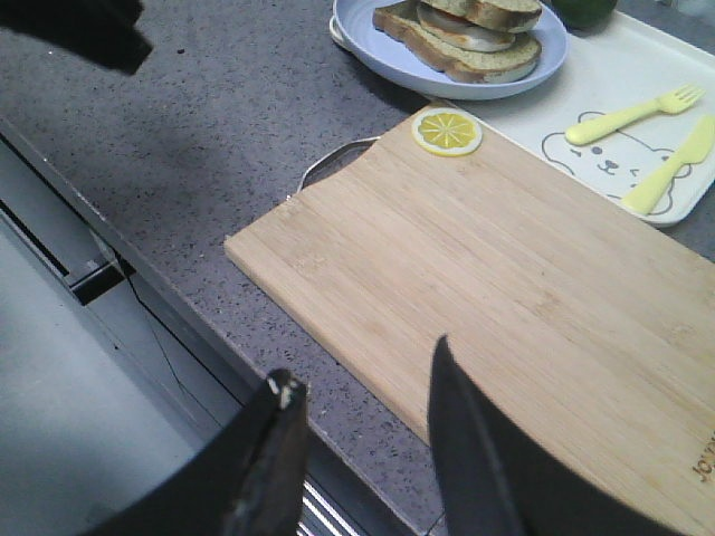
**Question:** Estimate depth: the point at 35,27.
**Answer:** approximately 11.0in

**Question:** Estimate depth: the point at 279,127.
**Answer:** approximately 18.7in

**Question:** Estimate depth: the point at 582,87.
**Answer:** approximately 20.9in

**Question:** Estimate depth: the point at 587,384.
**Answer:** approximately 13.0in

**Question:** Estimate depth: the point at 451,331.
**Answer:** approximately 13.7in

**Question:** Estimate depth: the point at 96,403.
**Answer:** approximately 44.0in

